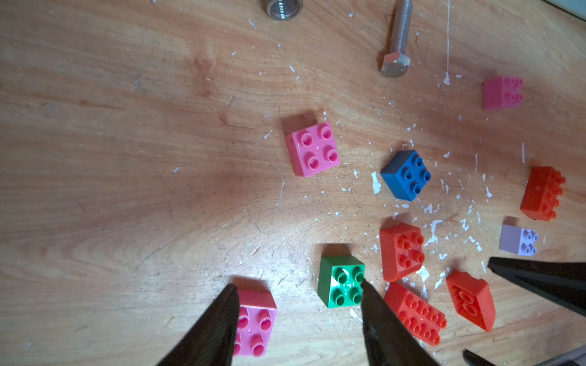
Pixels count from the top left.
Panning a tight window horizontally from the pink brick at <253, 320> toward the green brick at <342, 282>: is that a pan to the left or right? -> Right
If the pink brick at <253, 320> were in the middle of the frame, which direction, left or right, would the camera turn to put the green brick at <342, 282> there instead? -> Right
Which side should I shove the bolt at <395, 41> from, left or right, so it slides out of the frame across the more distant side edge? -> Right
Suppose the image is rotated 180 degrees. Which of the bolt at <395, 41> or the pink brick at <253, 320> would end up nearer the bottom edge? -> The bolt
